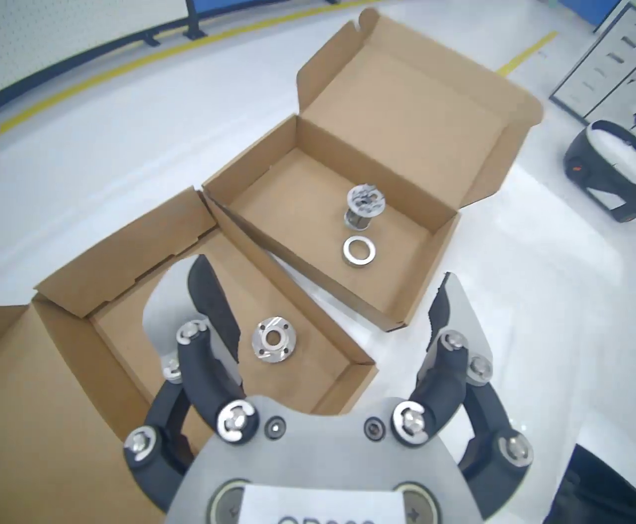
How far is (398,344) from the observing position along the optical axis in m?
0.332

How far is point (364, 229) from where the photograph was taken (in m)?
0.389

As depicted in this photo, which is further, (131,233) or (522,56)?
(522,56)

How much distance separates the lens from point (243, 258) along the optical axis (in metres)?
0.344

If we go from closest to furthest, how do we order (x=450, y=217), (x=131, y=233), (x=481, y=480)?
(x=481, y=480)
(x=131, y=233)
(x=450, y=217)

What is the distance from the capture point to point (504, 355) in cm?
34.6

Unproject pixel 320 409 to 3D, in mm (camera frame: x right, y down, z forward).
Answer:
(9, 174, 279)

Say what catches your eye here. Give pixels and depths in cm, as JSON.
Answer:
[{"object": "silver round flange", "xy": [274, 339], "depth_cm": 30.8}]

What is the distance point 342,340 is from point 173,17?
6.015 feet

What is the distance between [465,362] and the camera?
77 mm

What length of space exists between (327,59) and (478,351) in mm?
467

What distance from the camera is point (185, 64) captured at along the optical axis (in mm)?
1118

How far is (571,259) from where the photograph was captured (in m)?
0.422

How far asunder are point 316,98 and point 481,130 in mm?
283

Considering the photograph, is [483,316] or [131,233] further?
[483,316]

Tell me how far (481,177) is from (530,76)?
8.147 ft

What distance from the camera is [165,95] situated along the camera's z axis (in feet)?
3.166

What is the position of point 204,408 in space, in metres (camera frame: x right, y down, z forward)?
(-0.032, 0.044, 0.070)
